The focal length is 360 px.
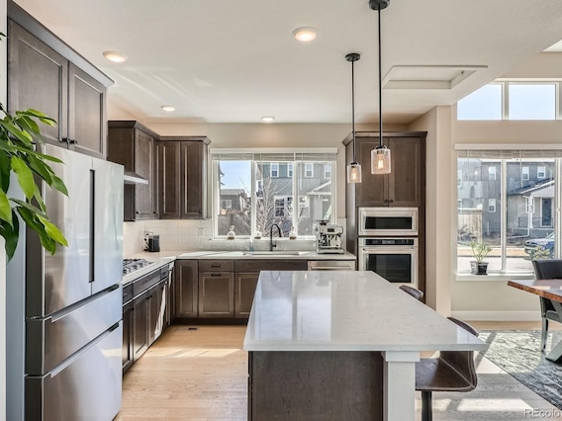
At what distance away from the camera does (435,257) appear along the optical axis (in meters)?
4.36

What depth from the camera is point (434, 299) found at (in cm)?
438

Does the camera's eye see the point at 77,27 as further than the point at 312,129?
No

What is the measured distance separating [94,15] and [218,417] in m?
2.75

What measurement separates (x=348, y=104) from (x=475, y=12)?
1.99 meters

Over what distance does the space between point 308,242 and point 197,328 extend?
1.87m

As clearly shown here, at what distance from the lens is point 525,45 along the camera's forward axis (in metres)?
2.76

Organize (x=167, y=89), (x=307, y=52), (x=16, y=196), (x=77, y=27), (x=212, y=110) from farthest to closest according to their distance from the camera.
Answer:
(x=212, y=110) > (x=167, y=89) > (x=307, y=52) > (x=77, y=27) > (x=16, y=196)

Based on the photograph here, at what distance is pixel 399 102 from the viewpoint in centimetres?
420

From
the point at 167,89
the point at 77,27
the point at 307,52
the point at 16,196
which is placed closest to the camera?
the point at 16,196

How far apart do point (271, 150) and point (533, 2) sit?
3.38 metres

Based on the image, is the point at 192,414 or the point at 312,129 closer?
the point at 192,414

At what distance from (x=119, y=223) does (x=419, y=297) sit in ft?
6.93

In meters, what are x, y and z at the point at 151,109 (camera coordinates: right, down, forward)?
(-1.58, -1.24, 4.37)

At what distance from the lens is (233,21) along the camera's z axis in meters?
2.35

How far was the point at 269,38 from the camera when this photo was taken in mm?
2590

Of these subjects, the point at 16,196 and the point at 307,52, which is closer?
the point at 16,196

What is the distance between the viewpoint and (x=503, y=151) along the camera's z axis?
4804 millimetres

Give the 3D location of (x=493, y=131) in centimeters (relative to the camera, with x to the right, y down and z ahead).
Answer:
(278, -103, 482)

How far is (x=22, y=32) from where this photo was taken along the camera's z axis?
5.89 feet

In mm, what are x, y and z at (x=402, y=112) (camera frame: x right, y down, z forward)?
(1536, -1249, 4638)

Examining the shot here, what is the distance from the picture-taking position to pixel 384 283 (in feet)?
9.04

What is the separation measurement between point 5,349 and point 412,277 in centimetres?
417
